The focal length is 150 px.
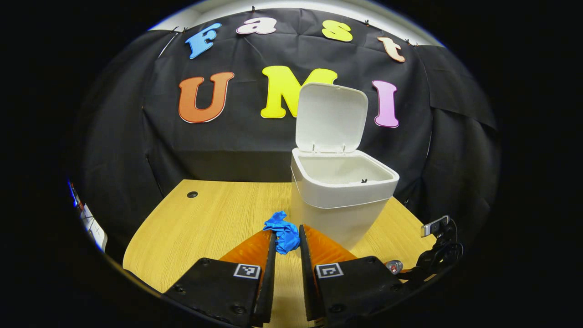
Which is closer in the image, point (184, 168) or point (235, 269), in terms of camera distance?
point (235, 269)

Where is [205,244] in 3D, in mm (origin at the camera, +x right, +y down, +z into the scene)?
(-267, 278, 344)

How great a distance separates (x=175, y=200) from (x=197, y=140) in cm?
34.2

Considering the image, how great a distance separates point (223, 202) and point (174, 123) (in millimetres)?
515

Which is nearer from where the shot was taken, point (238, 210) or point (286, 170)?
point (238, 210)

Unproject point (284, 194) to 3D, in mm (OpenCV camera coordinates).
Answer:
(-26, 142, 650)

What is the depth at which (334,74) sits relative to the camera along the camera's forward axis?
1.831ft

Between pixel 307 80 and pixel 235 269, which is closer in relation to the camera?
pixel 235 269

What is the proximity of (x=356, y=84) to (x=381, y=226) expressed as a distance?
2.378 feet

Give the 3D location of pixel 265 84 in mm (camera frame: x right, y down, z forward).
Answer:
(-111, -421, 549)

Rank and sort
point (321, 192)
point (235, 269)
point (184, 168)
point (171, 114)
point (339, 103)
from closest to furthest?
point (235, 269) → point (321, 192) → point (339, 103) → point (171, 114) → point (184, 168)

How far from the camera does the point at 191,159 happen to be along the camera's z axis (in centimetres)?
62.4

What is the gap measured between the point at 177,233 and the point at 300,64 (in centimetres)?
94.3

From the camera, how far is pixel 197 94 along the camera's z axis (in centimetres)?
50.2

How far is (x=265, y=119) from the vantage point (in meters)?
0.616

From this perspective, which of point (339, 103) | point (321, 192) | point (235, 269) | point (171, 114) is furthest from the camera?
point (171, 114)

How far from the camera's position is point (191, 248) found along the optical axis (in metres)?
0.311

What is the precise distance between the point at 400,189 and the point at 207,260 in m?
1.096

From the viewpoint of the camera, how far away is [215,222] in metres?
0.444

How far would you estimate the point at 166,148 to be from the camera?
22.30 inches

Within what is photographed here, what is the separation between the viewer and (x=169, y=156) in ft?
1.941

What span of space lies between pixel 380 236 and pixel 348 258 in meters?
0.449

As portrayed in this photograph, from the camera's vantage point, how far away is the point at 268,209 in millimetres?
547
